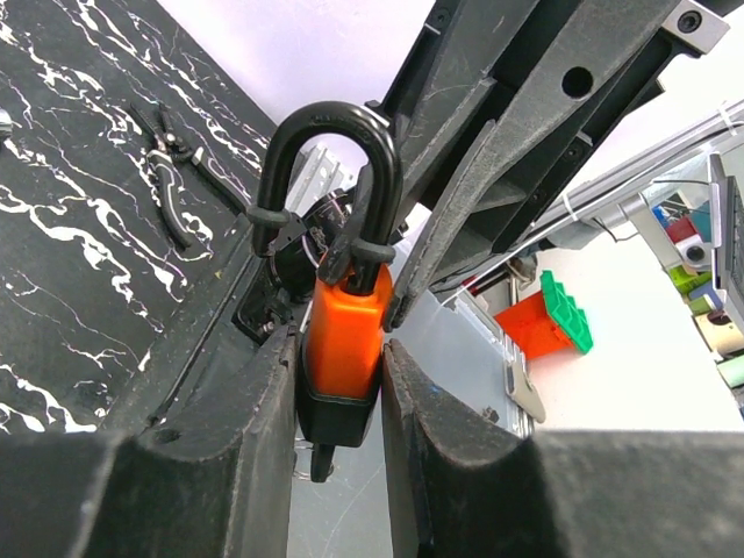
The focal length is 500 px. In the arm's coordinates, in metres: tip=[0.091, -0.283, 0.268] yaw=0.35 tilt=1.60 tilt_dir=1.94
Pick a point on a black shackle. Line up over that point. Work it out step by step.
Black shackle: pixel (330, 116)
Spot straight below the gripper: (10, 523)
Gap right in the image ≈ -0.050 m, after correcting for the viewing angle (in raw pixels, the point is right of the landing spot)
Gap up in the image ≈ 0.012 m
Image right, in the arm's axes = (cos(yaw), sin(yaw)) = (cos(0.35), sin(0.35)) = (0.939, 0.343)
Image up, in the arm's axes = (-sin(yaw), cos(yaw)) = (-0.343, 0.939)
Move = gap right × image right + gap up × image up = -0.050 × (0.939, 0.343) + 0.012 × (-0.343, 0.939) = (-0.051, -0.006) m
Target = tip + move = (0.091, -0.283) + (-0.051, -0.006) = (0.040, -0.289) m
Length of the move = √((-0.051)² + (-0.006)²) = 0.051 m
Already lined up (within 0.02 m)? 0.051 ≥ 0.02, so no
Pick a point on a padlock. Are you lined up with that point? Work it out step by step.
Padlock: pixel (337, 374)
Spot straight below the gripper: (10, 523)
Gap right in the image ≈ -0.007 m, after correcting for the viewing angle (in raw pixels, the point is right of the landing spot)
Gap up in the image ≈ -0.016 m, after correcting for the viewing angle (in raw pixels, the point is above the landing spot)
Image right, in the arm's axes = (cos(yaw), sin(yaw)) = (cos(0.35), sin(0.35)) = (0.939, 0.343)
Image up, in the arm's axes = (-sin(yaw), cos(yaw)) = (-0.343, 0.939)
Move = gap right × image right + gap up × image up = -0.007 × (0.939, 0.343) + (-0.016) × (-0.343, 0.939) = (-0.001, -0.017) m
Target = tip + move = (0.091, -0.283) + (-0.001, -0.017) = (0.090, -0.300) m
Length of the move = √((-0.001)² + (-0.017)²) = 0.017 m
Lined up (within 0.02 m)? 0.017 < 0.02, so yes
